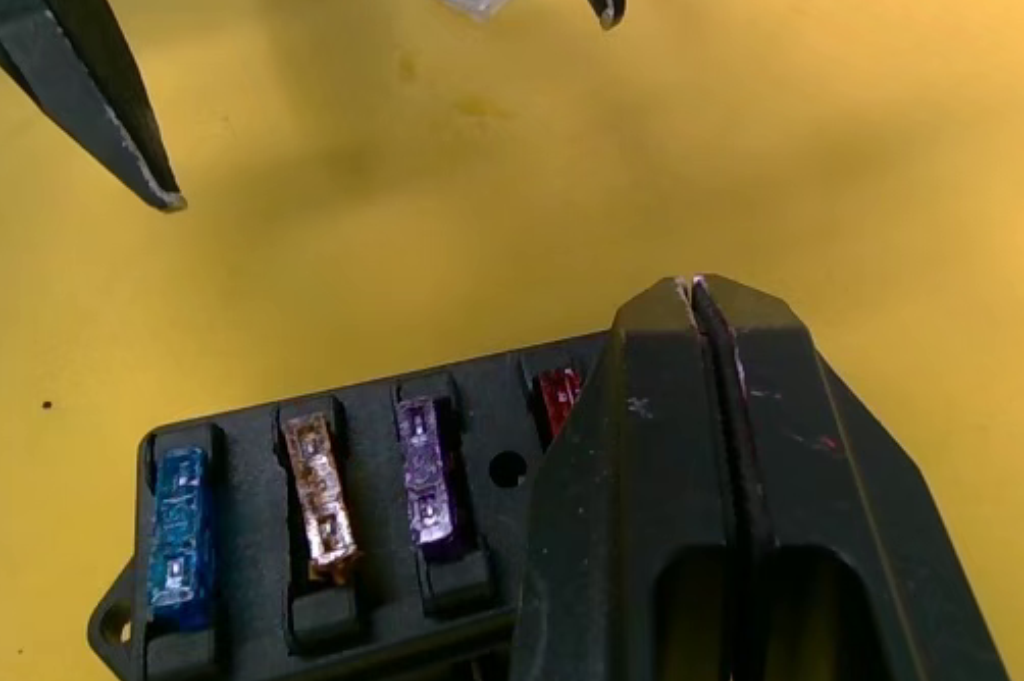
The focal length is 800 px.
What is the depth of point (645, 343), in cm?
7.5
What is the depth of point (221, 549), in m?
0.10
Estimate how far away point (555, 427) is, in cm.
10.4
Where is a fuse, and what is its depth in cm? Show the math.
Position in the image: (331, 549)
Opposite edges: (306, 416), (337, 581)
Size in pixels = √((337 − 306)² + (581 − 416)²) = 168 px
True size ≈ 2.1 cm
Depth = focal length × true size / size in pixels = 800 × 2.1 / 168 = 10.0 cm
